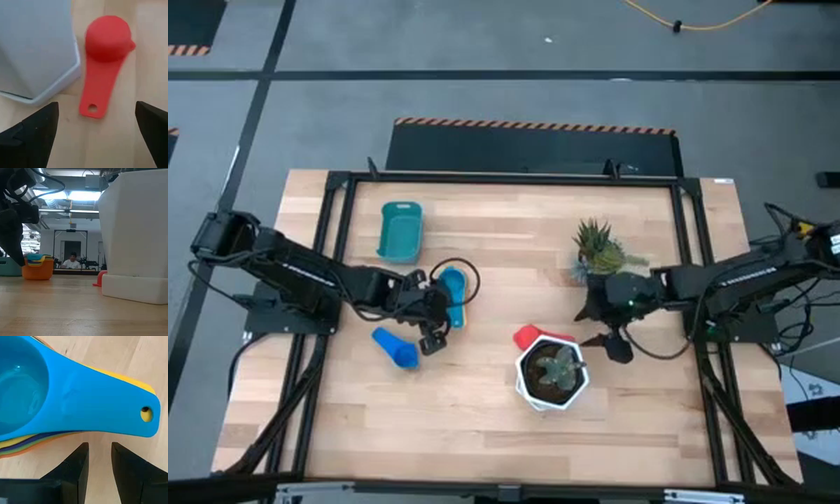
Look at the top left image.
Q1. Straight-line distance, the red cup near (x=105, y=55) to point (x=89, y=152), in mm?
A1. It comes to 106 millimetres.

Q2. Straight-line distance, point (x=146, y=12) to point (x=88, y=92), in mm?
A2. It comes to 144 millimetres.

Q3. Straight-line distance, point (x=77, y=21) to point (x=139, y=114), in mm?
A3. It comes to 175 millimetres.

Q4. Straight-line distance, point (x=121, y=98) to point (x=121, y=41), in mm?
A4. It comes to 63 millimetres.

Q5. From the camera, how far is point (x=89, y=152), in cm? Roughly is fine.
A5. That's 15 centimetres.

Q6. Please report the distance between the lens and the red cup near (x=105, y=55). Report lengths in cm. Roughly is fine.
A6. 18 centimetres or so.

